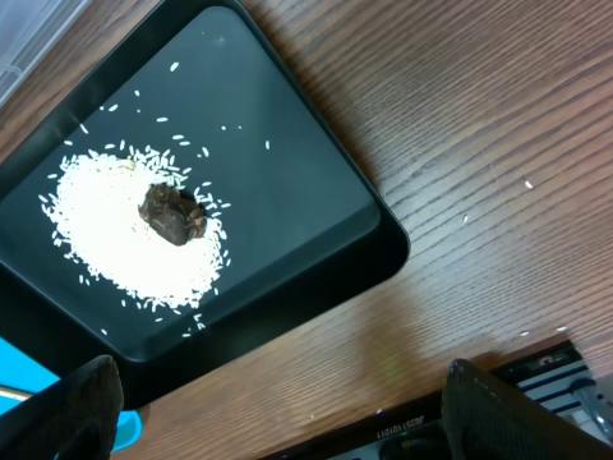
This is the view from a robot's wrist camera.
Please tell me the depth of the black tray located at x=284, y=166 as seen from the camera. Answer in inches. Maybe 10.1 in.
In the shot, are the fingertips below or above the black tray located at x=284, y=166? The fingertips appear below the black tray located at x=284, y=166 in the shot.
